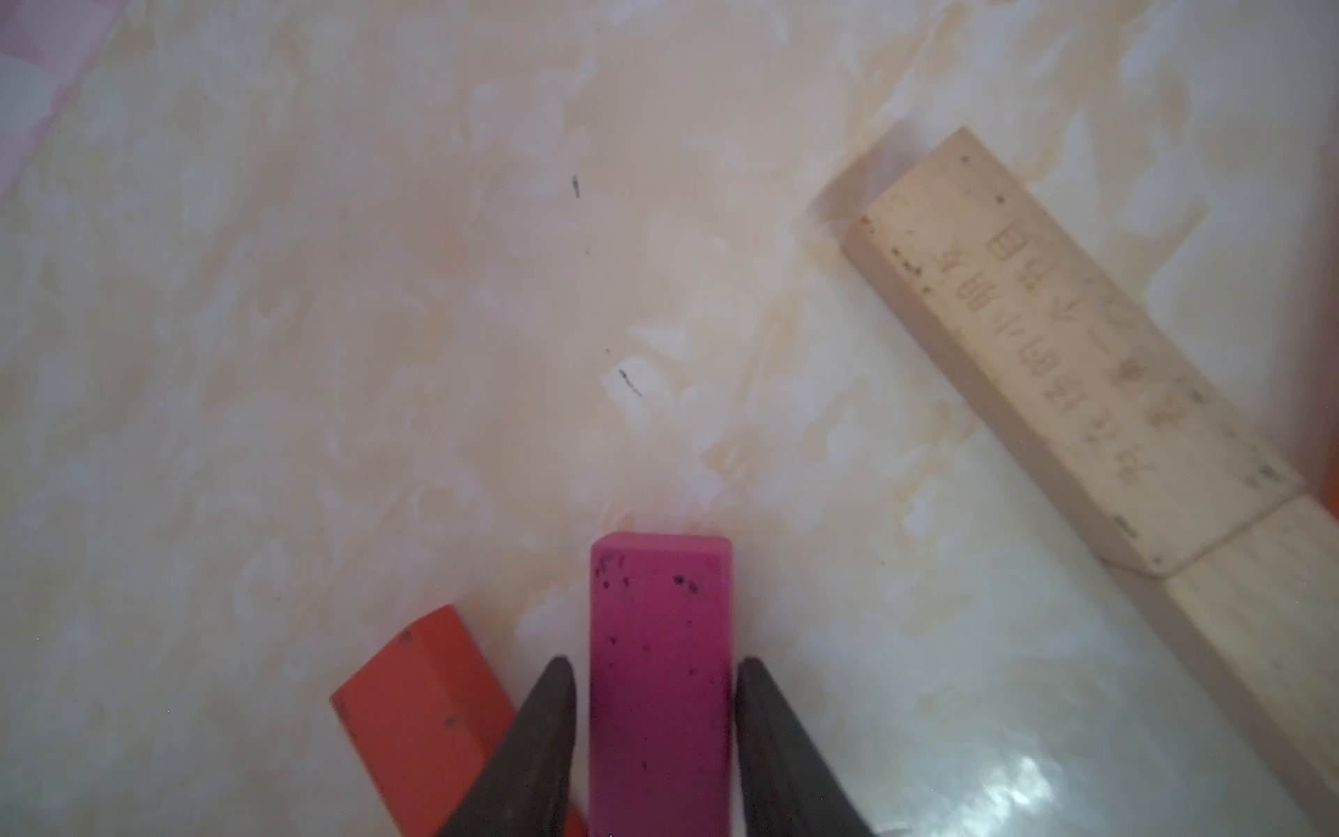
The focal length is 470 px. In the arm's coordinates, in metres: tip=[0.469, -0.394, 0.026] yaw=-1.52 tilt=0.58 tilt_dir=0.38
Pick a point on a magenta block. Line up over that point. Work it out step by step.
Magenta block: at (660, 689)
Where the gripper would land: (655, 680)
Offset right in the picture: about 0.002 m
Offset up in the picture: about 0.001 m
Picture right, in the arm's axes = (cos(yaw), sin(yaw)) = (cos(-1.52), sin(-1.52)) = (0.051, -0.999)
Picture up, in the arm's axes = (-sin(yaw), cos(yaw)) = (0.999, 0.051)
Move = offset right * picture right + offset up * picture up = 0.002 * (0.051, -0.999) + 0.001 * (0.999, 0.051) = (0.001, -0.002) m
Goal = tip + move = (0.469, -0.394) + (0.001, -0.002) = (0.470, -0.396) m
Distance to move = sqrt(0.001^2 + (-0.002)^2) = 0.002 m
Lined up before the move (within 0.02 m)? 0.002 < 0.02, so yes
